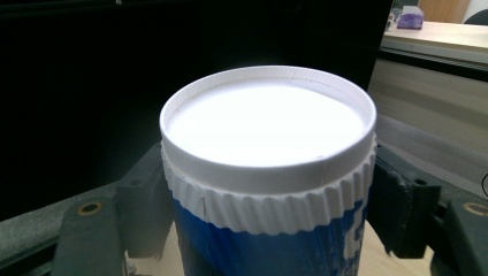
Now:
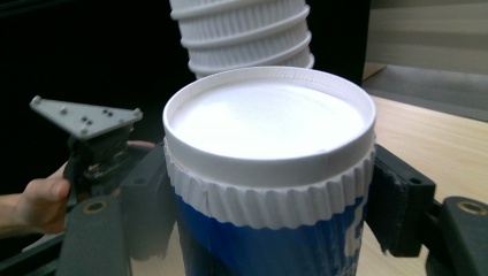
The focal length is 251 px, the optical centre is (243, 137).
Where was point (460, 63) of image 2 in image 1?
[448, 132]
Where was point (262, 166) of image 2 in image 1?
moved
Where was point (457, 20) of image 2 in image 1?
[452, 92]
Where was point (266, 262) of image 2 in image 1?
on the gripper
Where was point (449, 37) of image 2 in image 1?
[442, 105]
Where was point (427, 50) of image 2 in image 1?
[420, 111]
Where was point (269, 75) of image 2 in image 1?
moved
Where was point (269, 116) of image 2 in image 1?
moved
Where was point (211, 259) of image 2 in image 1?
on the gripper
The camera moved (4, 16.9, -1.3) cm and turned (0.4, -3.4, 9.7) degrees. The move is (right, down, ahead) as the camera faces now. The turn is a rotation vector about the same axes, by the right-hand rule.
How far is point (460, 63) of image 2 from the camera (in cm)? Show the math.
Same point in image 1: (448, 132)
Lens distortion: small
Without the rotation = (448, 132) rotated by (-0.4, 3.4, -9.7) degrees = (470, 96)
Parallax in y = 96 - 63 = 33 px
Pixels from centre = 96 - 137 = -41 px
Depth = (focal length * move down - pixels from centre * move ahead) / parallax = (251 * 16.9 - (-41) * (-1.3)) / 33 = (4241.9 - 53.3) / 33 = 4188.6 / 33 = 126.9 cm
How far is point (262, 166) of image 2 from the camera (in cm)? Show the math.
Same point in image 1: it moved, so can't triangulate
Depth: about 5.5 cm
